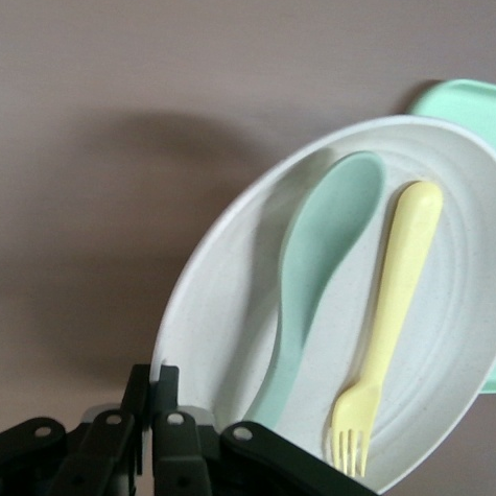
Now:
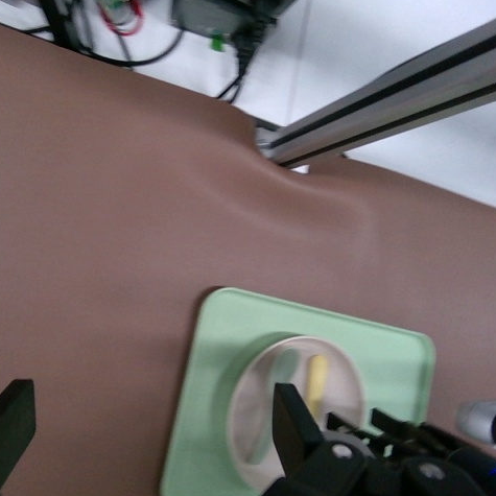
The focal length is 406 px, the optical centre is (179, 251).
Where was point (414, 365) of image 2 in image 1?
out of view
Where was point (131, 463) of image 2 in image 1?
hidden
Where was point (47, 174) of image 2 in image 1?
out of view
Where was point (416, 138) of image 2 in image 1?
out of view
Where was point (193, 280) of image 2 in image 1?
[394, 73]
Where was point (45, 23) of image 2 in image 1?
out of view
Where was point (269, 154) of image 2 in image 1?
out of view
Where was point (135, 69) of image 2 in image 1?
out of view
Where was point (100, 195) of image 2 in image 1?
out of view
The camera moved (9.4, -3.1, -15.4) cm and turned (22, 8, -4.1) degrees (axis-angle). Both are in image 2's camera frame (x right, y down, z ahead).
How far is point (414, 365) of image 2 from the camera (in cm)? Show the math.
Match in image 1: out of view, so can't triangulate
Depth ≈ 58.3 cm
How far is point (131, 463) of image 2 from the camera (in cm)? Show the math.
Match in image 1: hidden, so can't triangulate
Depth ≈ 44.3 cm
